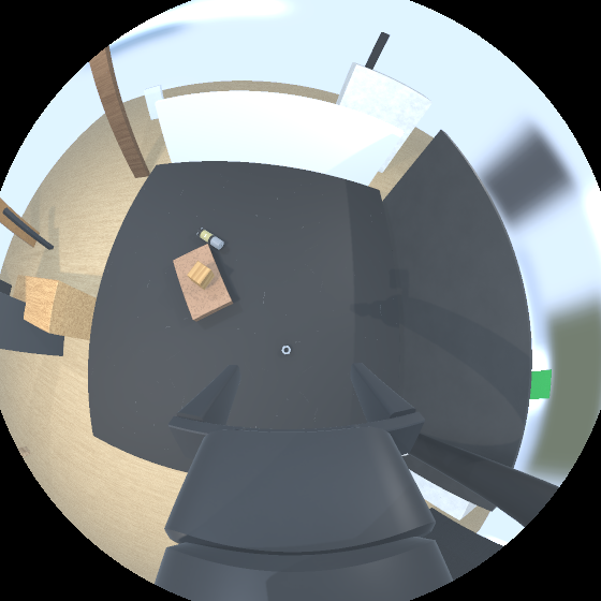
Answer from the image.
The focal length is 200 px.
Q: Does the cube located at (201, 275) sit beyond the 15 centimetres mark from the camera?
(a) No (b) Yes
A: b
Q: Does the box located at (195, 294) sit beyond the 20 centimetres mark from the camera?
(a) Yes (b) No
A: a
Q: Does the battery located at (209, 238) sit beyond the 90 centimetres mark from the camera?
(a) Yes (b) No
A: b
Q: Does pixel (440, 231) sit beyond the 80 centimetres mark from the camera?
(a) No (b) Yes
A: a
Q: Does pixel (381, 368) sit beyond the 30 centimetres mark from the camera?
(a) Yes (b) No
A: a
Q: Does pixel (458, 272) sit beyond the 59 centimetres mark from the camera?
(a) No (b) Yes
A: a
